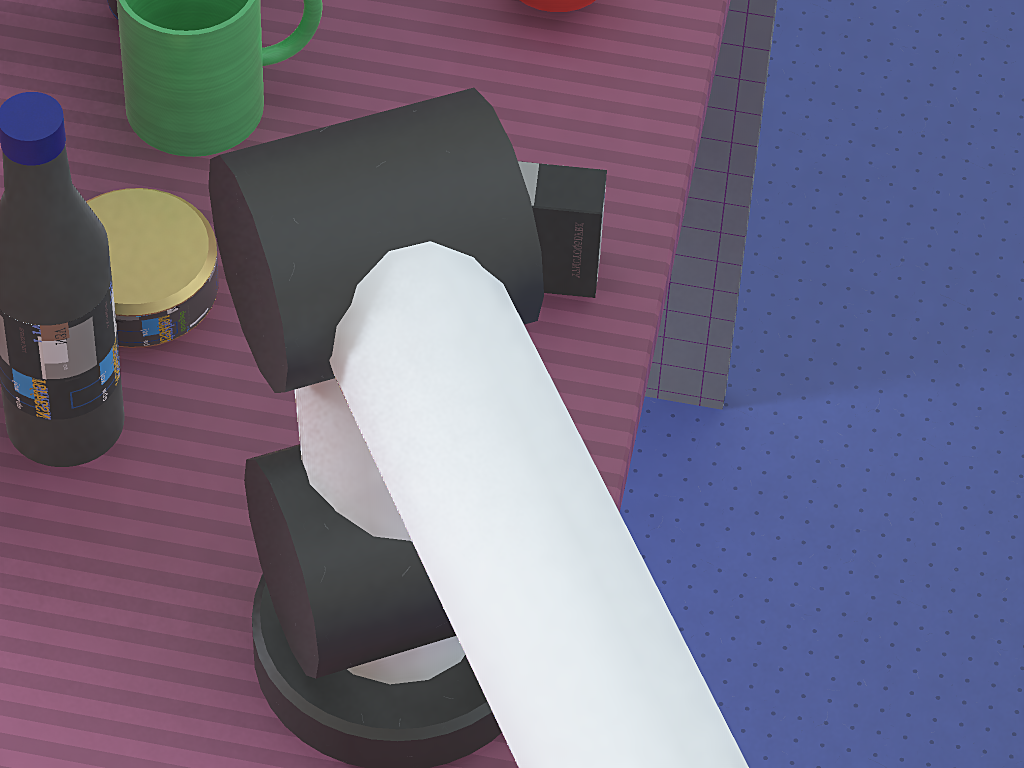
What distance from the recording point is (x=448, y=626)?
1.618 meters

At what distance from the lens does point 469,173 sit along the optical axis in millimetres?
1479

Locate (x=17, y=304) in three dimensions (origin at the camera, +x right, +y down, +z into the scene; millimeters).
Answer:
(-234, -38, 1680)

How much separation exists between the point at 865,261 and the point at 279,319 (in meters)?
1.507

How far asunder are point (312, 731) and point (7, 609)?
172mm

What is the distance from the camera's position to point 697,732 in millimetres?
1360

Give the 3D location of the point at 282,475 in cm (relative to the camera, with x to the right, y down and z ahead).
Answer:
(-10.3, 4.1, 159.6)

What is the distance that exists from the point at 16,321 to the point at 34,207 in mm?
73

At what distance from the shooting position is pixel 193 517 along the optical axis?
176.4 cm

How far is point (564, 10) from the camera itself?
1.960 m

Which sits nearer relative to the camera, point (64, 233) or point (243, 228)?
point (243, 228)

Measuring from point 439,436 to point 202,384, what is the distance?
409mm

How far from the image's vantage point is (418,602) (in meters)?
1.597

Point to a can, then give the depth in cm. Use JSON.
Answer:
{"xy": [157, 264], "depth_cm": 181.7}

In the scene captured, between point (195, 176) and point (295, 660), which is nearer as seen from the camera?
point (295, 660)

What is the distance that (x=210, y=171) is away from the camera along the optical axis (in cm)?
152.1

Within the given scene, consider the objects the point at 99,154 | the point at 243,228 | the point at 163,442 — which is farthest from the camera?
the point at 99,154

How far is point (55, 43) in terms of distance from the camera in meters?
1.955
